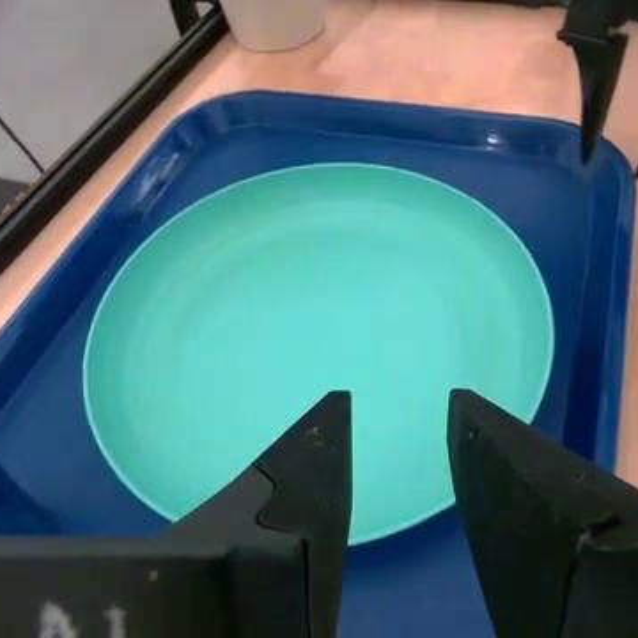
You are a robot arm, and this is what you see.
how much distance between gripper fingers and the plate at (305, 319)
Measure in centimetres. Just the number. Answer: 24.7
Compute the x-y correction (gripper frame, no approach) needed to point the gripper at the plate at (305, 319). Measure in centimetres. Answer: left 3.6, then down 6.2
